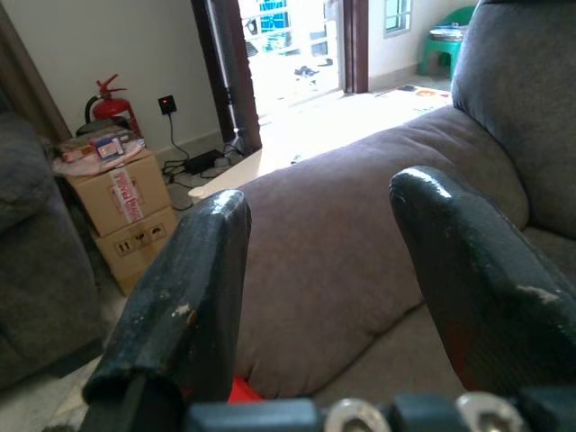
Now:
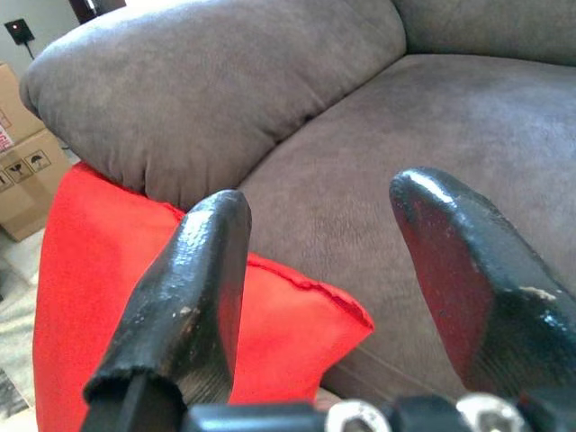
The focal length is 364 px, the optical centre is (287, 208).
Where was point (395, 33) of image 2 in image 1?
[518, 210]
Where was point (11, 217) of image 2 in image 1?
[127, 276]
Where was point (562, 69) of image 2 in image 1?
out of view
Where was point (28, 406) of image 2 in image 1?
out of view
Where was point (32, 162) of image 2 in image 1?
[153, 233]
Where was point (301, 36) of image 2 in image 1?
hidden
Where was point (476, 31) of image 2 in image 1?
out of view
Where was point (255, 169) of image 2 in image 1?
[351, 366]
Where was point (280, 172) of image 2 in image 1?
[376, 380]
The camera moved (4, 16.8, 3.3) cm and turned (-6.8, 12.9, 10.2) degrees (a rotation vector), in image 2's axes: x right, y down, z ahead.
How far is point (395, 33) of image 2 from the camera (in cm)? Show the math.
In image 1: (518, 210)
Lens distortion: small
Corrected for the turn = (518, 210) rotated by (6.8, -12.9, -10.2) degrees = (412, 138)
Shift in y = 138 - 33 = 105 px
Pixels from centre = 138 - 208 = -70 px
Depth = (focal length · move down - pixels from centre · move ahead) / shift = (364 · 16.8 - (-70) · 3.3) / 105 = (6115.2 - (-231)) / 105 = 6346.2 / 105 = 60.4 cm
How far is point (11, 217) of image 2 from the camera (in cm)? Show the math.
In image 1: (127, 276)
Lens distortion: small
Corrected for the turn = (127, 276) rotated by (6.8, -12.9, -10.2) degrees = (35, 276)
Shift in y = 276 - 217 = 59 px
Pixels from centre = 276 - 208 = 68 px
Depth = (focal length · move down - pixels from centre · move ahead) / shift = (364 · 16.8 - 68 · 3.3) / 59 = (6115.2 - 224.4) / 59 = 5890.8 / 59 = 99.8 cm
